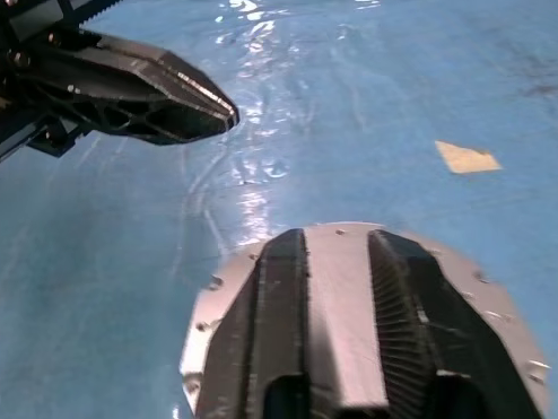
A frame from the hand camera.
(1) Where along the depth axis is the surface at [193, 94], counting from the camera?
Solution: approx. 5.2 in
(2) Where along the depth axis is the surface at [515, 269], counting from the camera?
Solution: approx. 7.0 in
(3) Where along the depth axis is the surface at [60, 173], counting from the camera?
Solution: approx. 10.3 in
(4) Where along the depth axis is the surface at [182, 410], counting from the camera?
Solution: approx. 6.1 in
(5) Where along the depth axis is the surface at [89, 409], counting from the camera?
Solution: approx. 6.3 in
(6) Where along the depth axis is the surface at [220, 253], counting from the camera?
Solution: approx. 8.0 in
